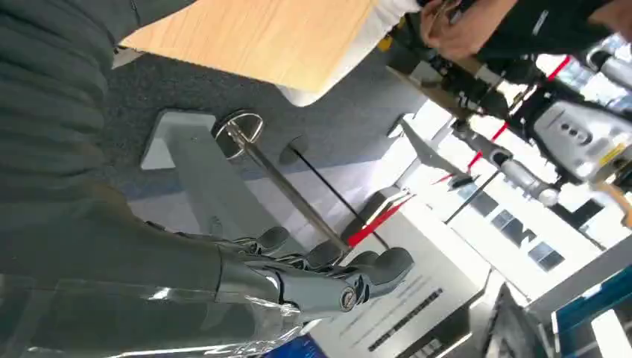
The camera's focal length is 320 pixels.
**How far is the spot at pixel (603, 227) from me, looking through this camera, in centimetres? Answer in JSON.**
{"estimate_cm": 467.2}

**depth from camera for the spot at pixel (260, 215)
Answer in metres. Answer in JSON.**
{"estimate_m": 1.286}

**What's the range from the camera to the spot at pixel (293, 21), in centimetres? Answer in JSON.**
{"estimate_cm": 46.9}

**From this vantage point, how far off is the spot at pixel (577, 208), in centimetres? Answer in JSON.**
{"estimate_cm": 479.6}

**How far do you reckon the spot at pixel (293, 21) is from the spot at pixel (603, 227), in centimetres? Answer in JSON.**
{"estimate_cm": 603.1}

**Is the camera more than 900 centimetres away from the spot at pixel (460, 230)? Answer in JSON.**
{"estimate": false}

